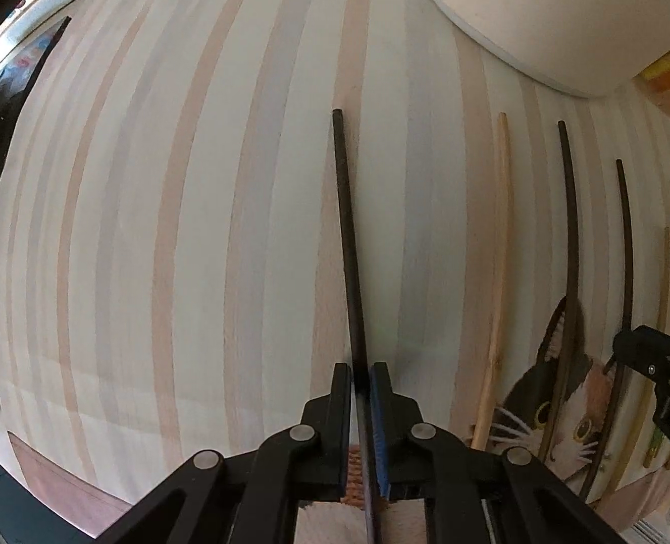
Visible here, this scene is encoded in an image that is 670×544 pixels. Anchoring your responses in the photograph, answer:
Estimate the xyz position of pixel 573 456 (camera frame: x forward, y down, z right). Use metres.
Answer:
(0.127, 0.116, 0.151)

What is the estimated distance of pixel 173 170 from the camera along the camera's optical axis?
13.8 centimetres

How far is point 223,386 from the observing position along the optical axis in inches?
5.28

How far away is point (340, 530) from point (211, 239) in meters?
0.167

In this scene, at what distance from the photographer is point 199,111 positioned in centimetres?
13.9

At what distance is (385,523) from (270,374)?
105 millimetres

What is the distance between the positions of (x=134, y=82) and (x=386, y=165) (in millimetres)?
172

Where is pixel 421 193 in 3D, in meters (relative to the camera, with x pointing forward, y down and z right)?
(0.137, -0.037, 0.039)

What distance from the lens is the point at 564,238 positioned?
13.6 centimetres

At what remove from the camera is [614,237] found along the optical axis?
0.135 meters

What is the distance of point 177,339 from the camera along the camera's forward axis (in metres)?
0.135

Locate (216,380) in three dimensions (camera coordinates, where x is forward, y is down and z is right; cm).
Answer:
(13.4, 5.1, -5.7)

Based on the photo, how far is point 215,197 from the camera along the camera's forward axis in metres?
0.139

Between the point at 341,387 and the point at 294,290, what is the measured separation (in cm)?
5.0

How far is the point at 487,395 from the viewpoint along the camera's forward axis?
0.130 metres

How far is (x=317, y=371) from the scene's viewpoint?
0.132 m

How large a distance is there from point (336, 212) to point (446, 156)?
61mm

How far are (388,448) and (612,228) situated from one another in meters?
0.188
